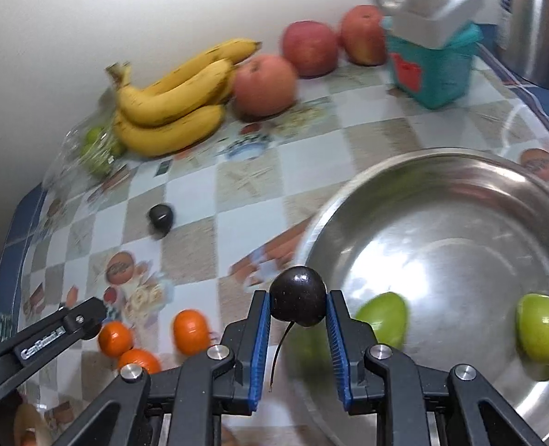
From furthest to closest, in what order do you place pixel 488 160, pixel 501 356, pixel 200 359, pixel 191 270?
pixel 191 270
pixel 488 160
pixel 501 356
pixel 200 359

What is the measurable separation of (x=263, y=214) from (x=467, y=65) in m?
0.251

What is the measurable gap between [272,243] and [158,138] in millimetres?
208

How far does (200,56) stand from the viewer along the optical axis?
0.306 meters

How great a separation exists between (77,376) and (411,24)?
0.486m

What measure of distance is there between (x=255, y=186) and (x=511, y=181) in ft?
0.733

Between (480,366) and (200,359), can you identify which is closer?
(200,359)

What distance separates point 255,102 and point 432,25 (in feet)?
0.626

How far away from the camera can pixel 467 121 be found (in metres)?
0.222

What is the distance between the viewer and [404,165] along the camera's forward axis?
18.9 centimetres

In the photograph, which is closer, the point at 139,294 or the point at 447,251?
the point at 447,251

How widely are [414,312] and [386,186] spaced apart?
9.3 centimetres

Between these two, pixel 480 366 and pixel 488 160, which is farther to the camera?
pixel 488 160

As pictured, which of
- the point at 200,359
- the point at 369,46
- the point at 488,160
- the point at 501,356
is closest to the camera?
the point at 200,359

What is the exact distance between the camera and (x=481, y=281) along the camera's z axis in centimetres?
16.1

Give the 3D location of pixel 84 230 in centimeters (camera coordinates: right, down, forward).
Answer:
(-27.3, 0.9, 34.1)

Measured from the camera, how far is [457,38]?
0.550ft

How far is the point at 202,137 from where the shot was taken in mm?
322

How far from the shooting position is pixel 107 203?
345 mm

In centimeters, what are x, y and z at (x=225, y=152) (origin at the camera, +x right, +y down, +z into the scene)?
(-5.4, -7.7, 30.1)

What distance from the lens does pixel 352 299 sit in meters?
0.190

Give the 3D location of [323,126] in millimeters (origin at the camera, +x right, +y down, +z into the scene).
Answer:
(49, -98, 273)

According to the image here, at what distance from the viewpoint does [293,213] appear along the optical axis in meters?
0.239
